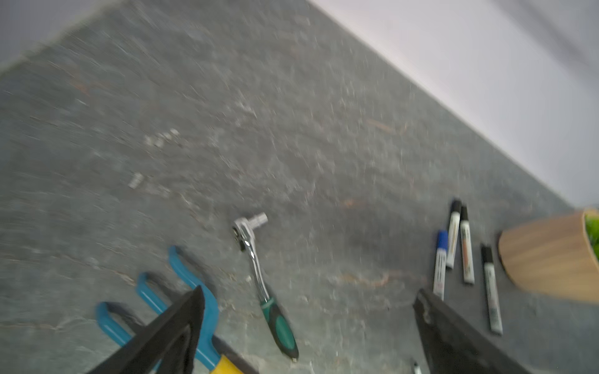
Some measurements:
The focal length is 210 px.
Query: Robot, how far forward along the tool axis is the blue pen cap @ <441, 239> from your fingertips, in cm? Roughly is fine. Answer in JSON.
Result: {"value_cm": 22}
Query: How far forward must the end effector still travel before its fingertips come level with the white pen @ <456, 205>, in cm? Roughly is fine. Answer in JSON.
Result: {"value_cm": 28}
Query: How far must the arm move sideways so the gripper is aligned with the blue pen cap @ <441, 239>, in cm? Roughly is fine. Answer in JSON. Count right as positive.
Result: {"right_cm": 24}
